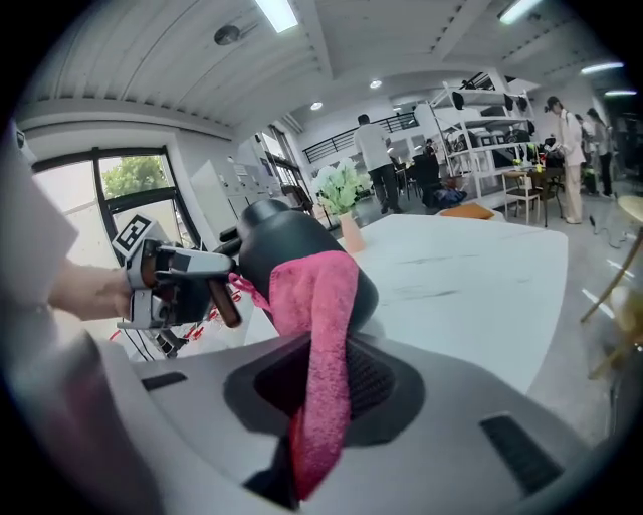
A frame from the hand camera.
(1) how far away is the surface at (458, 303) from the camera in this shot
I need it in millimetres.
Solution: Estimated at 177 millimetres.
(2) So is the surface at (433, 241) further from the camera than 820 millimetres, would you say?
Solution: No.
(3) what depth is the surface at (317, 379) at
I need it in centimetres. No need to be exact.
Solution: The surface at (317, 379) sits about 8 centimetres away.
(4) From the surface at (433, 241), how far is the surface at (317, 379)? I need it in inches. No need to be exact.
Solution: Around 16 inches.
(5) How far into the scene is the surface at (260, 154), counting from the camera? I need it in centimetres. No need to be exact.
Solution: It's 297 centimetres away.
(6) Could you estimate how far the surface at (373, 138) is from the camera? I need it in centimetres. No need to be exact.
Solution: About 199 centimetres.
